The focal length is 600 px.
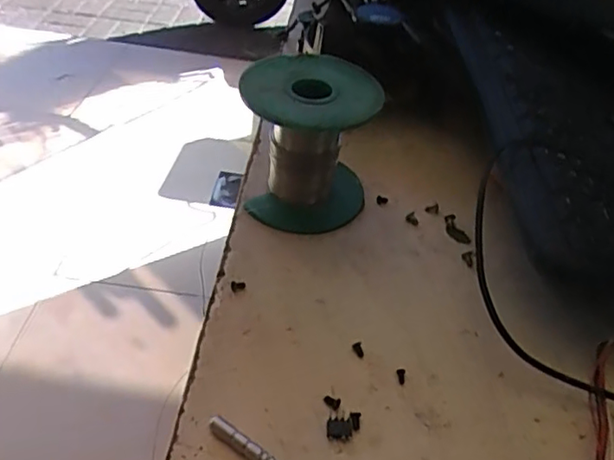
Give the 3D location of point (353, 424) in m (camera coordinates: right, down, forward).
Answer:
(0.018, 0.075, 0.232)

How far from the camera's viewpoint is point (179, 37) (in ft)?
6.219

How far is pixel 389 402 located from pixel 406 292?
5.8 cm

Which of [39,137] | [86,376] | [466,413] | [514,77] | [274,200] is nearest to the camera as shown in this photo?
[466,413]

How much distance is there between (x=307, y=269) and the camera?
11.39 inches

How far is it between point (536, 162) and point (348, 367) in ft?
0.435

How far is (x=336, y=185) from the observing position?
32.1 centimetres

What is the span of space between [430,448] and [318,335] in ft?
0.214

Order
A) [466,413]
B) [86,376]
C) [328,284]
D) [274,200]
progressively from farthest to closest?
[86,376] > [274,200] > [328,284] > [466,413]

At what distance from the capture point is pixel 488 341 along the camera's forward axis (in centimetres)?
27.0

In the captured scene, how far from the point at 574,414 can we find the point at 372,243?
119mm

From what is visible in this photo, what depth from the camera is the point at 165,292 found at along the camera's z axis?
1195mm

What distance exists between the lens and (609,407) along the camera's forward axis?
24.8cm

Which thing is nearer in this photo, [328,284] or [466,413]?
[466,413]

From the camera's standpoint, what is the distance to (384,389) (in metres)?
0.245

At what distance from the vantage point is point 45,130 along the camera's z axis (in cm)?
132.2

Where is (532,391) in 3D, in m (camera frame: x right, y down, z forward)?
(0.095, 0.068, 0.253)

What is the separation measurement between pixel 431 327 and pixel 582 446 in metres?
0.075

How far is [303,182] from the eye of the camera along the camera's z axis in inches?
12.25

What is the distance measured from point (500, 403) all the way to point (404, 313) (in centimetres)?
5.5

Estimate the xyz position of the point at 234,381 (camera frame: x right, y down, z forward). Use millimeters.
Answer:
(-29, 61, 242)

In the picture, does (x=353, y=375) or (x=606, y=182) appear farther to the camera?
(x=606, y=182)

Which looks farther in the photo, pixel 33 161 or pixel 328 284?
pixel 33 161
